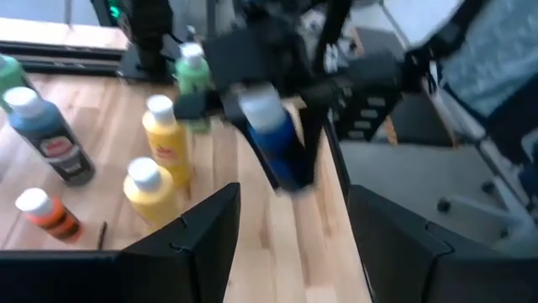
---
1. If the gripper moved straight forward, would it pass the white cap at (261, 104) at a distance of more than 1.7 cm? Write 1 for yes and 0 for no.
1
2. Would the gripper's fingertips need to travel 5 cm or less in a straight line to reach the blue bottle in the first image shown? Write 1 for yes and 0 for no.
0
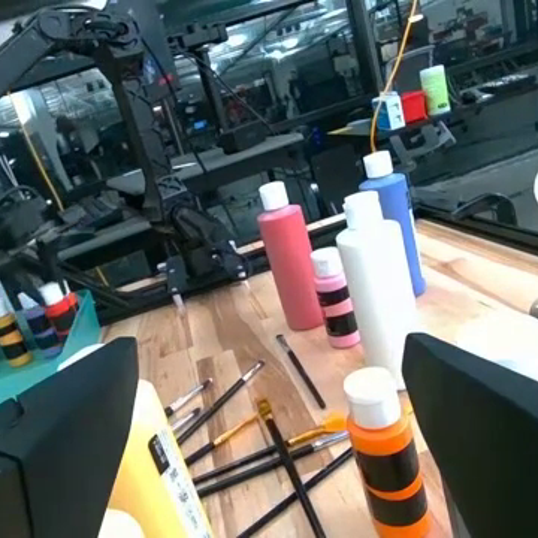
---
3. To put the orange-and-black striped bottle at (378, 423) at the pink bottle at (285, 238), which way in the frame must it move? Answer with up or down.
Up.
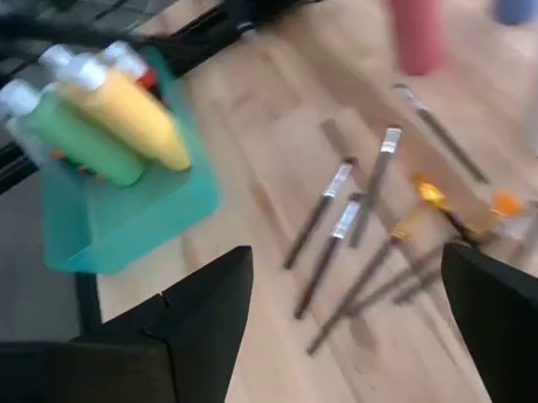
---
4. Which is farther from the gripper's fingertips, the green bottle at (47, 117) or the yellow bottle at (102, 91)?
The green bottle.
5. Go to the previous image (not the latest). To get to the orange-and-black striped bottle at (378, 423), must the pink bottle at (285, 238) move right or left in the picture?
Right.
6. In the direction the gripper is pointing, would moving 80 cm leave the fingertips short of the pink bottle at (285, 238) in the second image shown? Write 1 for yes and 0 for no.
0
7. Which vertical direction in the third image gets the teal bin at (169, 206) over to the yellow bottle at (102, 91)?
Up.
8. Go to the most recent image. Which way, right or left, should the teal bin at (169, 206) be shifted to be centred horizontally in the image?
Right.
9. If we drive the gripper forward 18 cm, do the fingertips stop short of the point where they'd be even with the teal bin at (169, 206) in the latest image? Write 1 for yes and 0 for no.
1
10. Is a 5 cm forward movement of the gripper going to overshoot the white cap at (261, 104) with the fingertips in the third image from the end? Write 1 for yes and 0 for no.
0
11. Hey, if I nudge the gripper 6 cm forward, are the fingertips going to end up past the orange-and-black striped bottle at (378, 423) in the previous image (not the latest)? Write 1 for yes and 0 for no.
0
